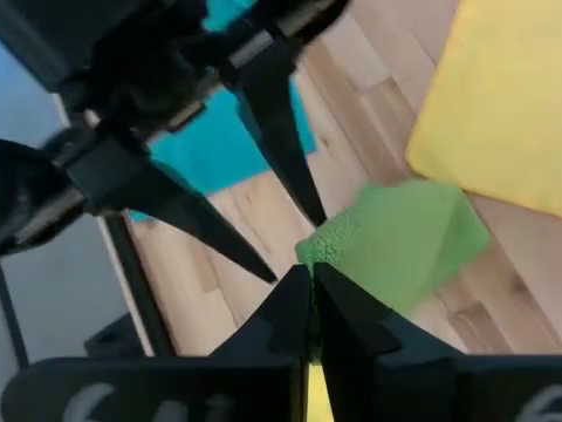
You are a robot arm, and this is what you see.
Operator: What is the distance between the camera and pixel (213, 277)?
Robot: roughly 48.6 cm
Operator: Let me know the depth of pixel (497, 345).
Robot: roughly 37.5 cm
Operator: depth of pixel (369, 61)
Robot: roughly 45.0 cm
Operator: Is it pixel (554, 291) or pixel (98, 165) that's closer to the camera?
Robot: pixel (98, 165)
